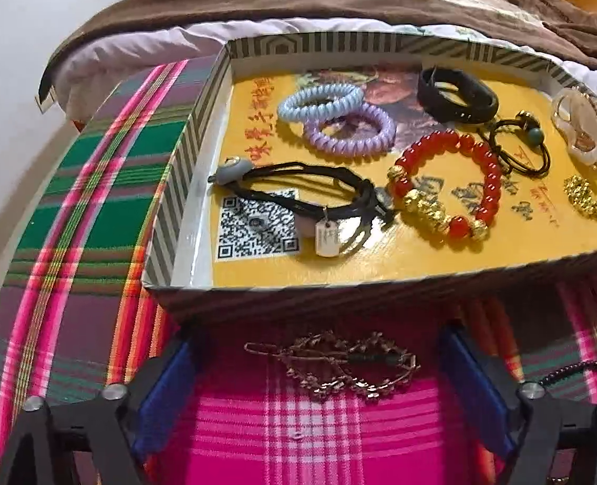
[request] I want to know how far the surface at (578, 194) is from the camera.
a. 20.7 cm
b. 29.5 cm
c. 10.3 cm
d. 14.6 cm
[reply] d
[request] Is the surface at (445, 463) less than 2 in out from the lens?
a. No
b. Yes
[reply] a
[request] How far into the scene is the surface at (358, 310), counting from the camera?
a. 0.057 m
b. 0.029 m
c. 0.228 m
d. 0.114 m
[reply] d
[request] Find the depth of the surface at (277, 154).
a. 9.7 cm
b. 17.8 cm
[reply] b
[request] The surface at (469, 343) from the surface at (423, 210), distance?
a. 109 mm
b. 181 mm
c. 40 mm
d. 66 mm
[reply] d
